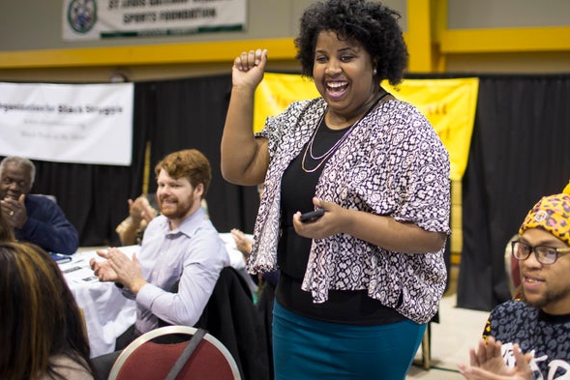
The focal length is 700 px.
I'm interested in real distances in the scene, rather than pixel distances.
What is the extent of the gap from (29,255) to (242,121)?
613 millimetres

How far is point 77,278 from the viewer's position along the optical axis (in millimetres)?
3350

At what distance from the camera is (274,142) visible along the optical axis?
191 centimetres

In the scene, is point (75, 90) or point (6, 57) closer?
point (75, 90)

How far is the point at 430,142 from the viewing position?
5.42ft

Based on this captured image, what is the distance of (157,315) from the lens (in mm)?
2622

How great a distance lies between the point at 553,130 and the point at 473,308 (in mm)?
1720

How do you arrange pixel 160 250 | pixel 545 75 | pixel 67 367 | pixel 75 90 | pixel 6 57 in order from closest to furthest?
pixel 67 367, pixel 160 250, pixel 545 75, pixel 75 90, pixel 6 57

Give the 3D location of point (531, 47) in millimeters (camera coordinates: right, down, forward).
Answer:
(2418, -1394, 6796)

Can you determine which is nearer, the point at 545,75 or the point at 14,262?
the point at 14,262

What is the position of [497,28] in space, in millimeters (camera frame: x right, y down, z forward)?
(2187, -1660, 7131)

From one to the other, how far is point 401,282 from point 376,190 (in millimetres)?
232

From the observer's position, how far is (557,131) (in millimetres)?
6036

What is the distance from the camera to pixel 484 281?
248 inches

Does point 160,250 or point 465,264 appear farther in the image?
point 465,264

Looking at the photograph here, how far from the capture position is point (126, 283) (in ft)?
8.40

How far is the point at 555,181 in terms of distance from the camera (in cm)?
603

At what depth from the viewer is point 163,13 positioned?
29.9 feet

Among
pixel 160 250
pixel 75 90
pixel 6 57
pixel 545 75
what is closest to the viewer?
pixel 160 250

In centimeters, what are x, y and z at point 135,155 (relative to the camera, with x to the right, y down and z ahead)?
(-173, -40, 819)

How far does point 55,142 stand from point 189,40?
209cm

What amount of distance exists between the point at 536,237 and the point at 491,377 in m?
0.40

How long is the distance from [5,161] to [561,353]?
3.34 m
